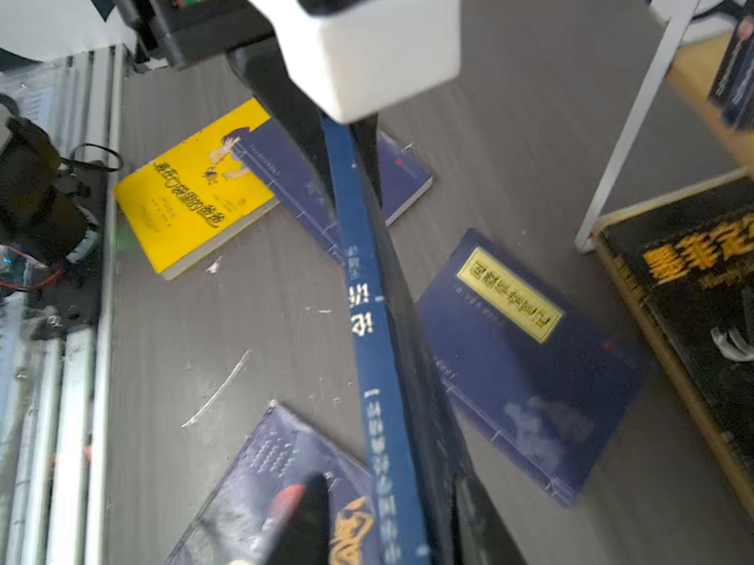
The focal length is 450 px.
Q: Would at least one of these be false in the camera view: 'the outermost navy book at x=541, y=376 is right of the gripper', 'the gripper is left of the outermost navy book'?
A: No
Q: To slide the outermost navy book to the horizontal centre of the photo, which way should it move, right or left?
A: Left
